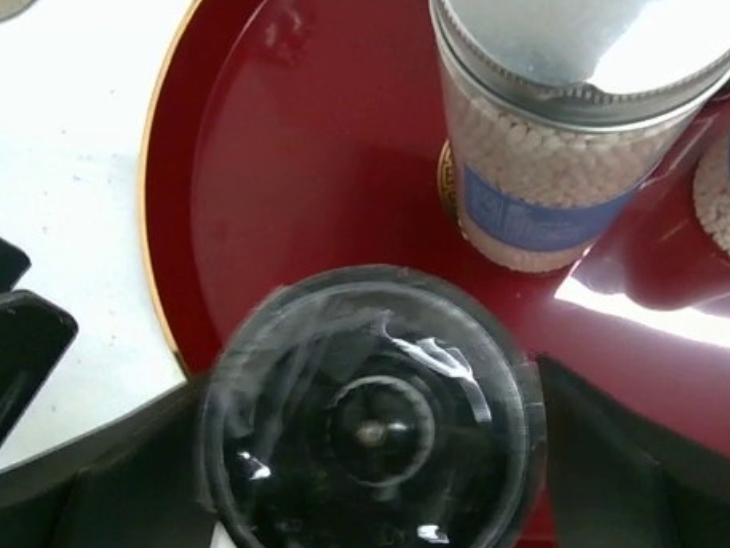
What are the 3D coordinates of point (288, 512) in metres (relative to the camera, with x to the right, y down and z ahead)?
(-0.013, 0.042, 0.110)

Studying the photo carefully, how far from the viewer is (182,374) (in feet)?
0.866

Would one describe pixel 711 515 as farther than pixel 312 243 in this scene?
No

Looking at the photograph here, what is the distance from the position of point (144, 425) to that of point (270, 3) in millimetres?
230

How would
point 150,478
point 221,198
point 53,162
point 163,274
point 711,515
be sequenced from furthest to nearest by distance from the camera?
point 53,162, point 221,198, point 163,274, point 150,478, point 711,515

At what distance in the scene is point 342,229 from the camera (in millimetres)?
260

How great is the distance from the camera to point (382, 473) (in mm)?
110

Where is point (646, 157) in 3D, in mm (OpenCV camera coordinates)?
(58, -24, 127)

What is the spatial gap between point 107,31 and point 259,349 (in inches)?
9.64

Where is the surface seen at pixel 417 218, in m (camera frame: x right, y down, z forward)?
(0.022, -0.022, 0.256)

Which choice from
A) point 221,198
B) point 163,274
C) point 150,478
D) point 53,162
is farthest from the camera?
point 53,162

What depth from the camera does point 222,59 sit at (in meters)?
0.281

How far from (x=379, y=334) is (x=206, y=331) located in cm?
15.5

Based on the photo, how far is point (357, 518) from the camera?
10.8 cm

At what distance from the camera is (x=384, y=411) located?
112 millimetres

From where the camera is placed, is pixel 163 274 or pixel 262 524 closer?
pixel 262 524

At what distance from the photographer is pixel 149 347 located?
26.9 centimetres

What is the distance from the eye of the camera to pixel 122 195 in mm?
285

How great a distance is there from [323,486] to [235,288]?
0.163m

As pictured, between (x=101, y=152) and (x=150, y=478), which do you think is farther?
(x=101, y=152)

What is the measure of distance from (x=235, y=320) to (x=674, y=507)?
0.212 meters

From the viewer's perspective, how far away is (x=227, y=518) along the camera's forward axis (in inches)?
4.35

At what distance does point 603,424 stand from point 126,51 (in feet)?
0.915
